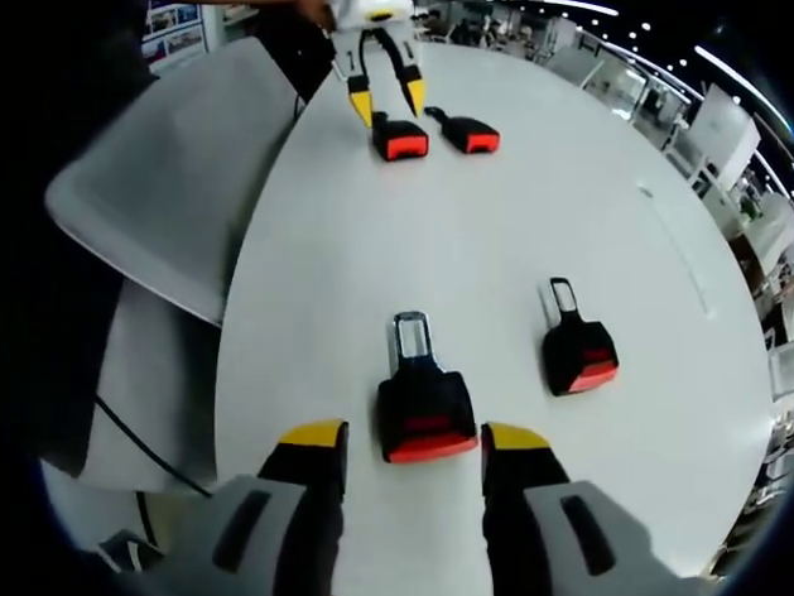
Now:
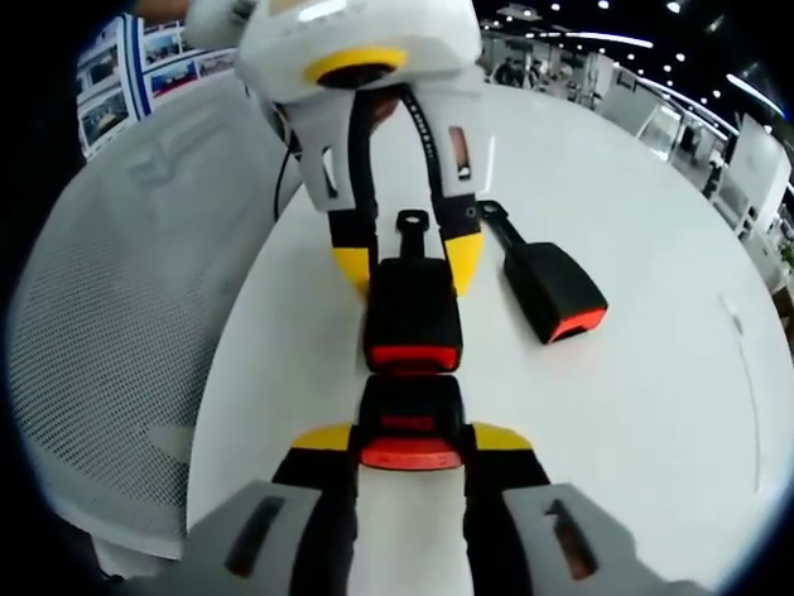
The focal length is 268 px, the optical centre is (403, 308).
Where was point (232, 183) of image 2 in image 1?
[265, 100]
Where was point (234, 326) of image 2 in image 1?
[281, 163]
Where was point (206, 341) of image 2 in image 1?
[255, 180]
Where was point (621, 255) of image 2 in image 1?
[525, 133]
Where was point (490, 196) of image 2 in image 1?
[433, 105]
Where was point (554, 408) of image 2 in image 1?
[476, 174]
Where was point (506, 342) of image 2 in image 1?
[444, 152]
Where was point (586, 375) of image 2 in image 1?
[494, 167]
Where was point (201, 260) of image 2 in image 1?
[252, 137]
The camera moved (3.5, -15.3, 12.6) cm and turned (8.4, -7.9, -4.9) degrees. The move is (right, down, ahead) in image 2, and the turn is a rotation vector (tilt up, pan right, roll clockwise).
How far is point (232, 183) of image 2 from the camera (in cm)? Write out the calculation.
Same point in image 1: (265, 100)
Lens distortion: too large to triangulate
Estimated depth ≈ 21.0 cm
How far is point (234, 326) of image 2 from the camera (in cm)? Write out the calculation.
Same point in image 1: (281, 163)
Lens distortion: too large to triangulate
Estimated depth ≈ 17.1 cm
